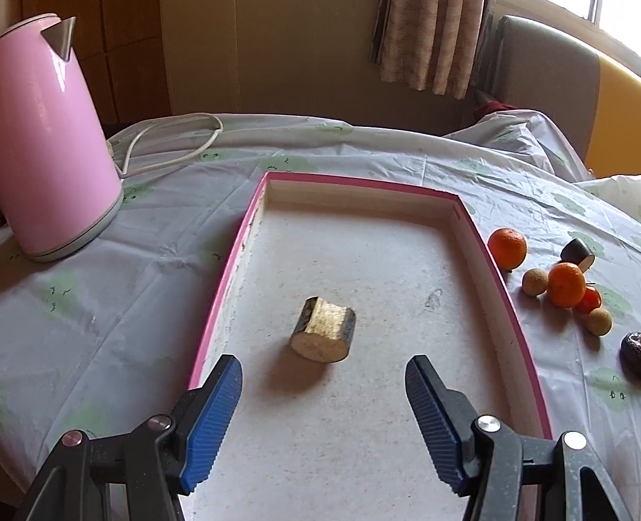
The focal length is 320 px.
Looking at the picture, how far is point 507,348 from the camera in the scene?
0.180 m

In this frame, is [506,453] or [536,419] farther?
[536,419]

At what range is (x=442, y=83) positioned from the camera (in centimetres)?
88.5

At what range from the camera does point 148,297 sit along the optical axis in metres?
0.214

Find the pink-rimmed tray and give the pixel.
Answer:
(506, 307)

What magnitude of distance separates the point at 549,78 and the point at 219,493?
1.237 metres

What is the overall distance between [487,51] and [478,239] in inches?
42.07

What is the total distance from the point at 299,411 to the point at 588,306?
271 millimetres

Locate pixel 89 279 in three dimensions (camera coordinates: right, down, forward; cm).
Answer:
(-20.2, 1.4, 22.5)

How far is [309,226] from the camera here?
0.275m

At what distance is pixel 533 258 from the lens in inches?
10.93

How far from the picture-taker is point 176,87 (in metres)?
1.361

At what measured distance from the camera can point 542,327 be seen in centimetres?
21.4

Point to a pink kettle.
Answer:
(40,140)

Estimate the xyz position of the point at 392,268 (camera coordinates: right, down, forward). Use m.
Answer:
(0.057, 0.006, 0.245)

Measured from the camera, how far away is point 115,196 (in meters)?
0.285

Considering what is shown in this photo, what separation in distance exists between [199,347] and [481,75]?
4.129 feet

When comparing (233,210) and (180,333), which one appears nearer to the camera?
(180,333)

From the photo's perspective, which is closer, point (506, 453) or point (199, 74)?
point (506, 453)
